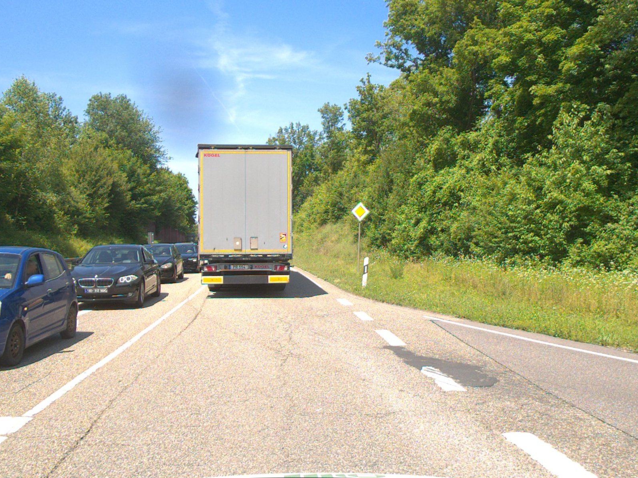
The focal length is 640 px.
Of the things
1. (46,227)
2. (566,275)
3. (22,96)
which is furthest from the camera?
(46,227)

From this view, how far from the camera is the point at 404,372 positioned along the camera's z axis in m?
8.00

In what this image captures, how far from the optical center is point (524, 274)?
17.8m

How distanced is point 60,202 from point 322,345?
35.7m

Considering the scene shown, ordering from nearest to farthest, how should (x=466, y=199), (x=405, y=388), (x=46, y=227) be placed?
1. (x=405, y=388)
2. (x=466, y=199)
3. (x=46, y=227)

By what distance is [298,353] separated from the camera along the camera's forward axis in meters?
9.16

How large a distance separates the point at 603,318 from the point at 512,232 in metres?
10.1

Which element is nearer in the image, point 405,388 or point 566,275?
point 405,388

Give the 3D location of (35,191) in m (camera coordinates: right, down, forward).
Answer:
(-18.32, -2.97, 41.08)

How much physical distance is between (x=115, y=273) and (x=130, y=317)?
71.6 inches

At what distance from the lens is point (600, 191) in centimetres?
2076

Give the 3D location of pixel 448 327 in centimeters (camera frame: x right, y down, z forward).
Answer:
(241, 158, 1207)

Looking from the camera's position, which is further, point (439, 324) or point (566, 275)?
point (566, 275)

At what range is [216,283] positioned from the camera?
16926 millimetres

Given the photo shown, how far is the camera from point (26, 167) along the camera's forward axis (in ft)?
126

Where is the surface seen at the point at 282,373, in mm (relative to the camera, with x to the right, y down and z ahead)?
(-438, 1539, 7692)

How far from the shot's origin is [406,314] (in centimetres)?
1408

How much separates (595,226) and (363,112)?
3939cm

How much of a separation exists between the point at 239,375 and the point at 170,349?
7.07 ft

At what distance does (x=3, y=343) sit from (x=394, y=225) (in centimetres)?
2753

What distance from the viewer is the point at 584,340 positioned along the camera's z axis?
426 inches

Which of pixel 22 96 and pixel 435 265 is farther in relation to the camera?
pixel 22 96

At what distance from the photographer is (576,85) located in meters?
27.1
